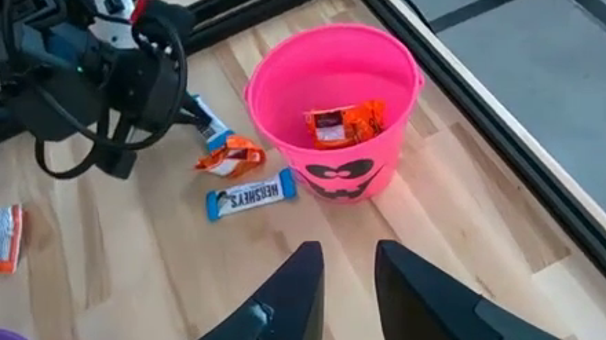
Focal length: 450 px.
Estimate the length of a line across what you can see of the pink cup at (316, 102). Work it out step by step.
True size: about 14.3 cm
Edge pixels: (250, 81), (404, 131)
Apparent size = sqrt((404 - 250)^2 + (131 - 81)^2) = 162 px
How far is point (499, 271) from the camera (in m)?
0.394
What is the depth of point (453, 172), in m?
0.450
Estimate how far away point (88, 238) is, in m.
0.479
